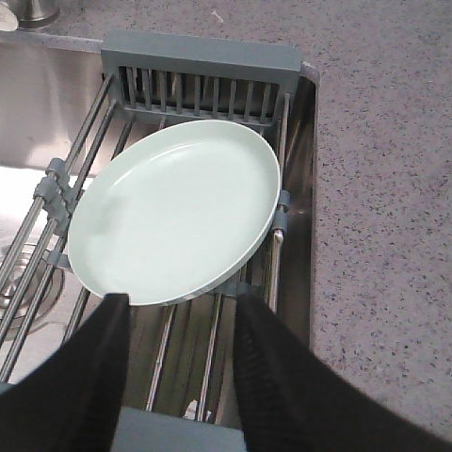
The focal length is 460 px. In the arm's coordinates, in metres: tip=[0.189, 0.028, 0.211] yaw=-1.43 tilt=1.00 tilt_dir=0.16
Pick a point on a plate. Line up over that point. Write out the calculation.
Plate: pixel (175, 211)
Spot straight below the gripper: (187, 432)
Gap right in the image ≈ -0.010 m
Gap up in the image ≈ 0.178 m
Image right, in the arm's axes = (cos(yaw), sin(yaw)) = (cos(-1.43), sin(-1.43)) = (0.140, -0.990)
Image up, in the arm's axes = (-sin(yaw), cos(yaw)) = (0.990, 0.140)
Move = gap right * image right + gap up * image up = -0.010 * (0.140, -0.990) + 0.178 * (0.990, 0.140) = (0.175, 0.035) m
Target = tip + move = (0.189, 0.028) + (0.175, 0.035) = (0.364, 0.063) m
Distance to move = sqrt(0.175^2 + 0.035^2) = 0.178 m
Lined up already (within 0.02 m)? 0.178 >= 0.02, so no
